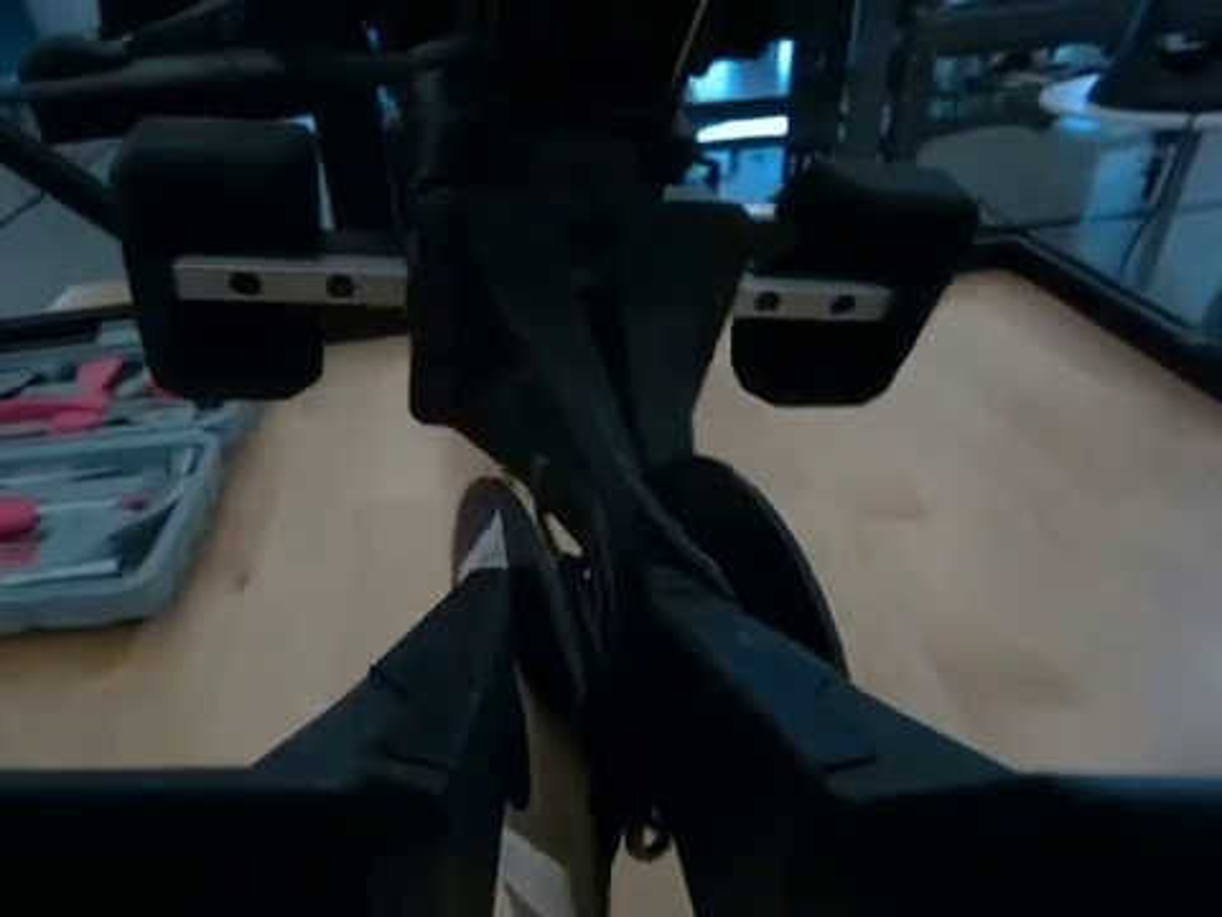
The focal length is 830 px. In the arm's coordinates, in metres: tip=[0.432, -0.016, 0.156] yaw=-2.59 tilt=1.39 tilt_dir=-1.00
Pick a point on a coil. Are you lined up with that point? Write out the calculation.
Coil: at (566, 599)
Going straight down, the gripper lands at: (577, 603)
Error right in the picture ≈ -0.001 m
Error up in the picture ≈ 0.001 m
Picture right, in the arm's axes = (cos(yaw), sin(yaw)) = (cos(-2.59), sin(-2.59)) = (-0.852, -0.524)
Picture up, in the arm's axes = (-sin(yaw), cos(yaw)) = (0.524, -0.852)
Move = error right * picture right + error up * picture up = -0.001 * (-0.852, -0.524) + 0.001 * (0.524, -0.852) = (0.001, 0.000) m
New position = tip + move = (0.432, -0.016) + (0.001, 0.000) = (0.433, -0.016) m
Distance to move = sqrt(0.001^2 + 0.000^2) = 0.001 m
Lined up (within 0.02 m)? 0.001 < 0.02, so yes
